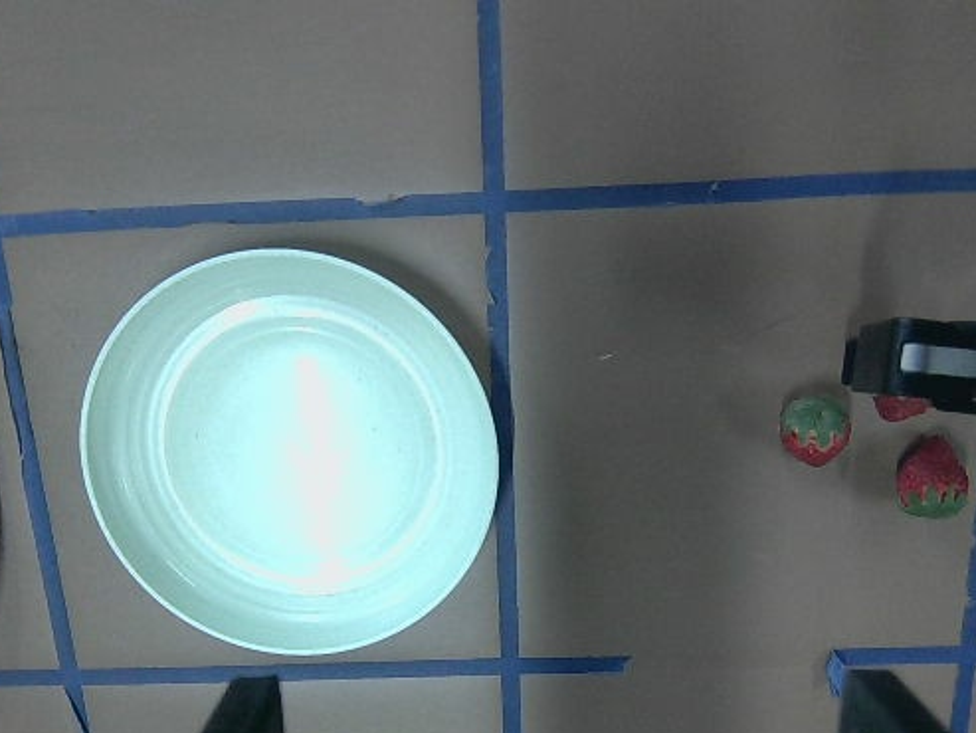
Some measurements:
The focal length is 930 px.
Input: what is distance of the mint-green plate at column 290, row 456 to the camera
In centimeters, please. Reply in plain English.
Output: The depth at the mint-green plate at column 290, row 456 is 45.8 cm.
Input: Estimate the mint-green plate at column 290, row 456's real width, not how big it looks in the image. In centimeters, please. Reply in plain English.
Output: Side to side, the width of the mint-green plate at column 290, row 456 is about 19.8 cm.
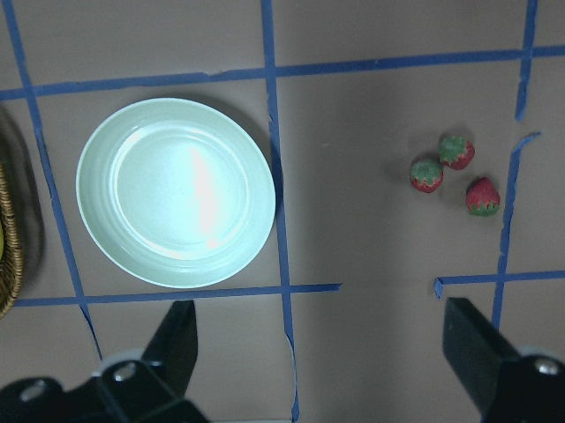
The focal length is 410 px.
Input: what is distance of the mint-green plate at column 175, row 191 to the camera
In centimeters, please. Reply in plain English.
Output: The depth at the mint-green plate at column 175, row 191 is 42.9 cm.
